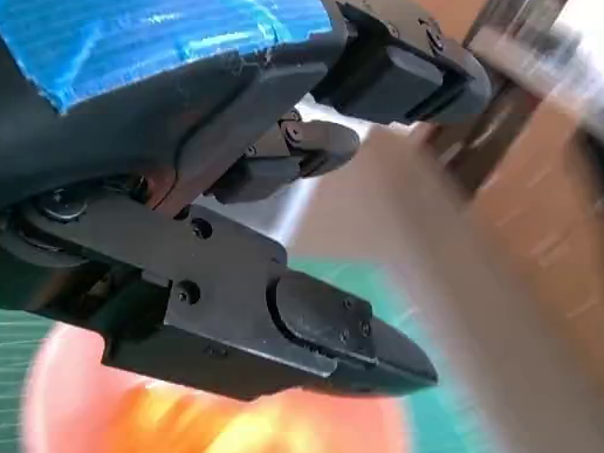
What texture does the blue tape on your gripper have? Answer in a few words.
Fine ridges with wrinkles

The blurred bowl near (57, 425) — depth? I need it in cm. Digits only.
20.9

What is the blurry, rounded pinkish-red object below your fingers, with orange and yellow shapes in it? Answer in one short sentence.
It looks like a bowl or similar round container.

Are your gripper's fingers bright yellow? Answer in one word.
No

